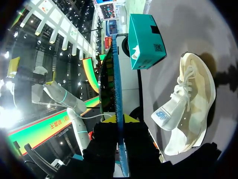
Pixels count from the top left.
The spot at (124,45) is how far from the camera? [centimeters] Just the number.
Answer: 262.6
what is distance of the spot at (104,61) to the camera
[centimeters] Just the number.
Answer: 271.7
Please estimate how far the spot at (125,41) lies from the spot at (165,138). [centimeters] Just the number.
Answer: 300.3
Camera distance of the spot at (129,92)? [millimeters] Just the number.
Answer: 2543
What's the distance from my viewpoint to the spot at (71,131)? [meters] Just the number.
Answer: 4.741
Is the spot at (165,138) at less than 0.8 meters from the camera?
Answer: yes
